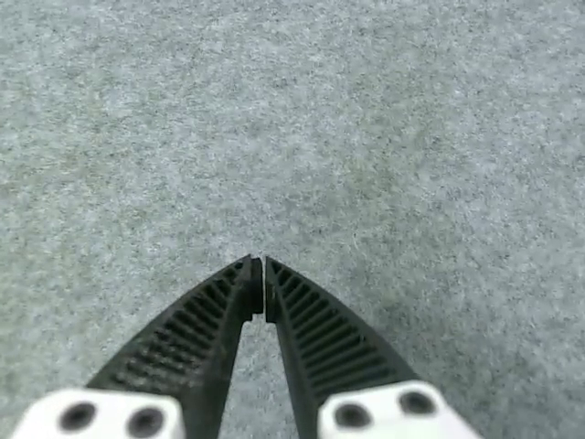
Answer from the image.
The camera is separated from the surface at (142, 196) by 199mm.
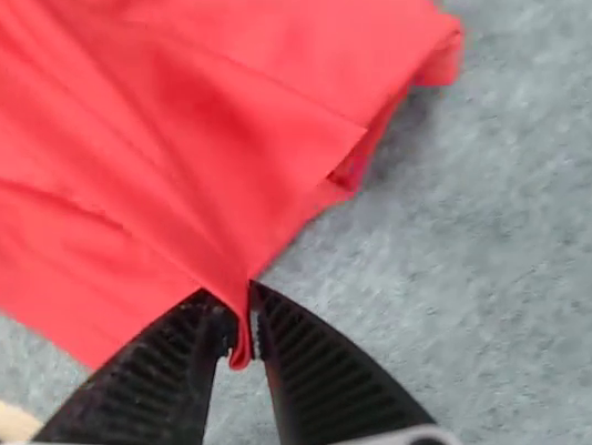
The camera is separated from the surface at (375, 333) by 256mm.
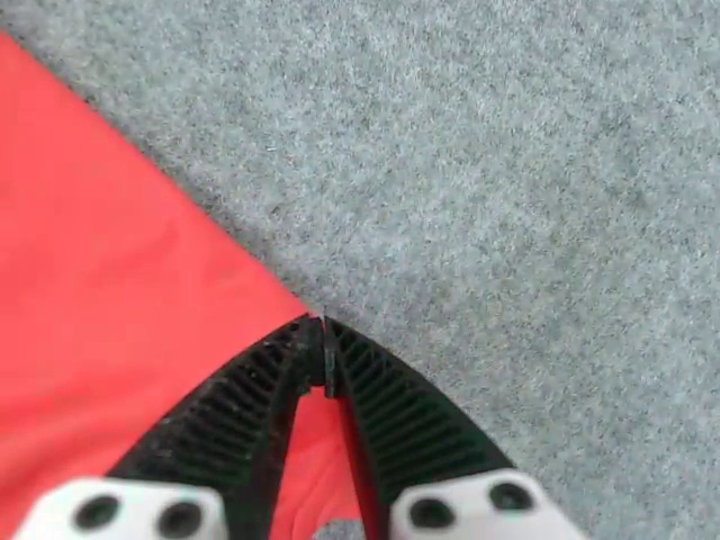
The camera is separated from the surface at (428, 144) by 188mm.
